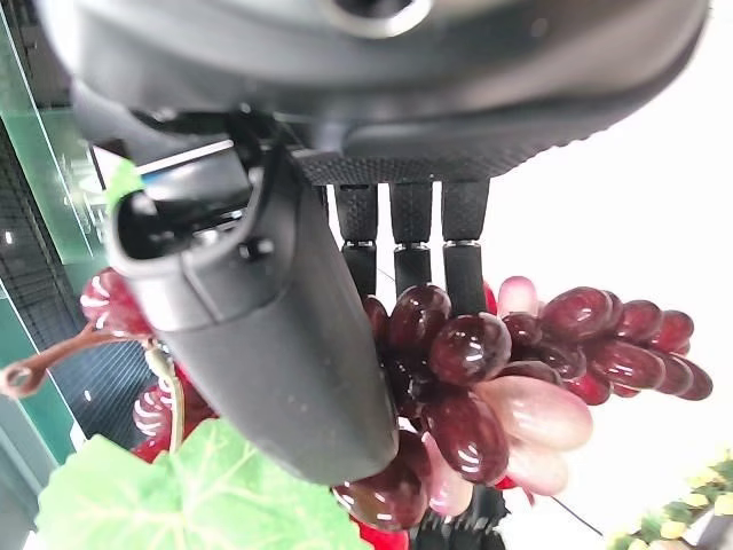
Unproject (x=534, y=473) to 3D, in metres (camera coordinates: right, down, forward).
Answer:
(0.053, 0.059, 0.107)

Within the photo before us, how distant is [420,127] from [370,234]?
8.0cm

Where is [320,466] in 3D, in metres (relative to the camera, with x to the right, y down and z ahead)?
(-0.010, 0.040, 0.076)

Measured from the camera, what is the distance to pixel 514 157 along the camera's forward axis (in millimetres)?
67

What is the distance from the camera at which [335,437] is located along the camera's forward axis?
72 millimetres

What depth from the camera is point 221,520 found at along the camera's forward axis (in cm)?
8.4

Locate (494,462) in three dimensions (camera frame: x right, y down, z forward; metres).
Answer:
(0.032, 0.044, 0.086)

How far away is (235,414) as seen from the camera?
0.064 meters

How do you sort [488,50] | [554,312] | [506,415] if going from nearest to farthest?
1. [488,50]
2. [506,415]
3. [554,312]

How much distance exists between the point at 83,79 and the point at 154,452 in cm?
10.1

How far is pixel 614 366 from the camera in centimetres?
11.9

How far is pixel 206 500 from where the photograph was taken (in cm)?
8.6

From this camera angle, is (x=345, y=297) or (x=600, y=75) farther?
(x=345, y=297)

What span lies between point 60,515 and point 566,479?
0.142m

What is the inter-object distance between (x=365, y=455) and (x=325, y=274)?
4.5 centimetres

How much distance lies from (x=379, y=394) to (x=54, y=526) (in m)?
0.085

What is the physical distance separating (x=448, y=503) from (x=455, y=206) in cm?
9.4

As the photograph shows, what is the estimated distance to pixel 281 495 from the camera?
3.49 inches

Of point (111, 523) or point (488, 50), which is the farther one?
point (111, 523)

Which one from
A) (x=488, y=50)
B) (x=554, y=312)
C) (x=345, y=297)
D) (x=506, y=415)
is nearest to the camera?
(x=488, y=50)

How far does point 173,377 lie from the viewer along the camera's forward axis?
108 millimetres

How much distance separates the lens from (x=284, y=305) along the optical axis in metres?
0.055

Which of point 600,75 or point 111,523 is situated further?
point 111,523
